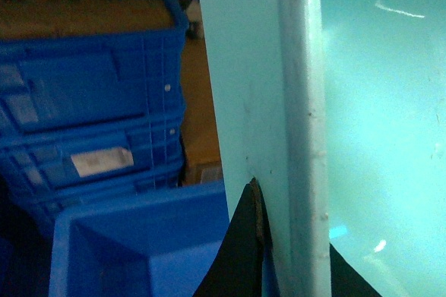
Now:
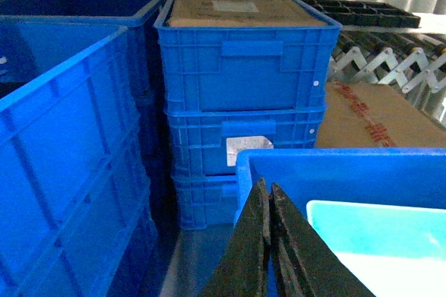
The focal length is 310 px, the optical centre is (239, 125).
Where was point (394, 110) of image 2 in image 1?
hidden
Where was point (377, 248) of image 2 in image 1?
hidden
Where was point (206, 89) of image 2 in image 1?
[20, 111]
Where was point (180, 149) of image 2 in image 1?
[10, 174]
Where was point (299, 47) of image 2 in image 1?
[138, 53]
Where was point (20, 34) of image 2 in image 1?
out of view
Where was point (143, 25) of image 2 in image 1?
out of view
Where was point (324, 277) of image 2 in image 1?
on the gripper
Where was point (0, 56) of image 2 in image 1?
out of view
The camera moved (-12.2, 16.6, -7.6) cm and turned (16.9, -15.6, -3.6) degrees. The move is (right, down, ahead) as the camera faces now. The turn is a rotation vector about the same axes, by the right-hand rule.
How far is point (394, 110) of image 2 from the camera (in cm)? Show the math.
Match in image 1: hidden, so can't triangulate
Estimated depth ~ 91.5 cm
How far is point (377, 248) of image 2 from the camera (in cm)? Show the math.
Match in image 1: hidden, so can't triangulate
Estimated depth ~ 47.5 cm
